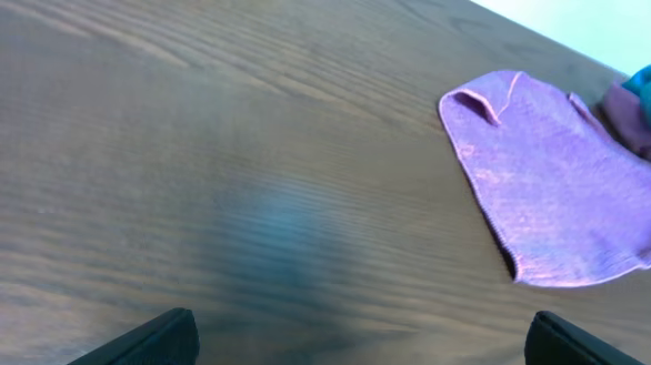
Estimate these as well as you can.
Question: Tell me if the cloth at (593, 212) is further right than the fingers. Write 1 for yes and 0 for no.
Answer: 1

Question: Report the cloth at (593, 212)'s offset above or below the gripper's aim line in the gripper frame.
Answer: down: 11.1 cm

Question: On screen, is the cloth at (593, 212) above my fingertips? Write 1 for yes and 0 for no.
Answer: 1

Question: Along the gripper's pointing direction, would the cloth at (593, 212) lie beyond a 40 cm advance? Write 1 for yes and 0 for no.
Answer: 0

